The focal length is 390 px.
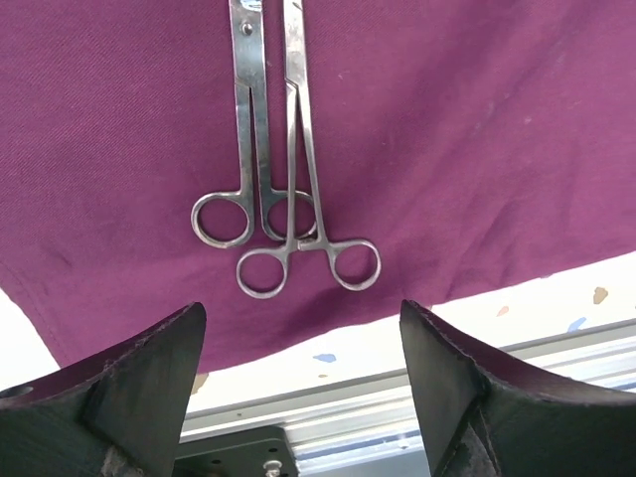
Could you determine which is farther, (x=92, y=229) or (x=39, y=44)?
(x=92, y=229)

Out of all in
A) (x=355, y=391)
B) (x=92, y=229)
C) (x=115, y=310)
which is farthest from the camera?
(x=355, y=391)

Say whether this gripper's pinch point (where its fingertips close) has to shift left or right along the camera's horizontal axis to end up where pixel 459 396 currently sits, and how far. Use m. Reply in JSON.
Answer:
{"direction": "right", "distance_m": 0.039}

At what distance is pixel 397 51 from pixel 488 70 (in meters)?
0.04

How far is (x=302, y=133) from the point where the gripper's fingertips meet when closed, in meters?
0.07

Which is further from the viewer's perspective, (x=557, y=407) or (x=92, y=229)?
(x=92, y=229)

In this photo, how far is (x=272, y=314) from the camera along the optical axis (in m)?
0.20

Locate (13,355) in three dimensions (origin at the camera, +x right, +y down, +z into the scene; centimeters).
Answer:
(-16.2, 5.9, 19.9)

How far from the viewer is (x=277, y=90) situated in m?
0.14

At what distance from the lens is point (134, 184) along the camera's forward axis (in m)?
0.15

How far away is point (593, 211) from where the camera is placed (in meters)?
0.19

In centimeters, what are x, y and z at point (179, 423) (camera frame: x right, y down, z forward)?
(-4.5, 5.6, 11.8)

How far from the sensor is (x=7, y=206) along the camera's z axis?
0.15 metres

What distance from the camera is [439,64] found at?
0.467 feet

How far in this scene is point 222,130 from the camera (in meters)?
0.15

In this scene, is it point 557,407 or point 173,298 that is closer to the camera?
point 557,407

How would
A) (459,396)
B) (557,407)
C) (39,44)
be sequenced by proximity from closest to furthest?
(557,407) → (459,396) → (39,44)

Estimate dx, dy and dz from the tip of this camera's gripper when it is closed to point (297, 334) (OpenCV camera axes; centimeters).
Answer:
(-0.6, 2.6, 6.3)

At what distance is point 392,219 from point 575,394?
122 mm

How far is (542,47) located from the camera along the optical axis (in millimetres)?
143

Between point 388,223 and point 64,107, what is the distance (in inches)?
5.30

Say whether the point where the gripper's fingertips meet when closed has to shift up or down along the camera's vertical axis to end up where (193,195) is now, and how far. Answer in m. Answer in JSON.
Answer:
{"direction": "up", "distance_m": 0.044}

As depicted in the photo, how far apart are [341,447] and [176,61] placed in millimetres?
287

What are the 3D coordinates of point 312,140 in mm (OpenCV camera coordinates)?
(-5, -39, 151)

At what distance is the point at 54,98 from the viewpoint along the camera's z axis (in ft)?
0.43

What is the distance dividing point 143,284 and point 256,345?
6.9 cm

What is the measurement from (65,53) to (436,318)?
14.8 centimetres
